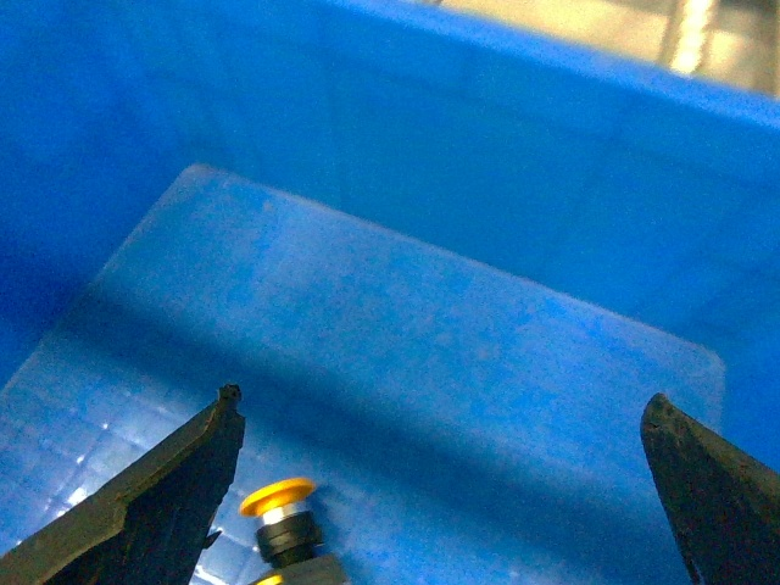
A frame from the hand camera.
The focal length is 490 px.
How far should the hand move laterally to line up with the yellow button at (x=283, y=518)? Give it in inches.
left: 2.5 inches
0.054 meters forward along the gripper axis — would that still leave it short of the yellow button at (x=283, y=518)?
yes
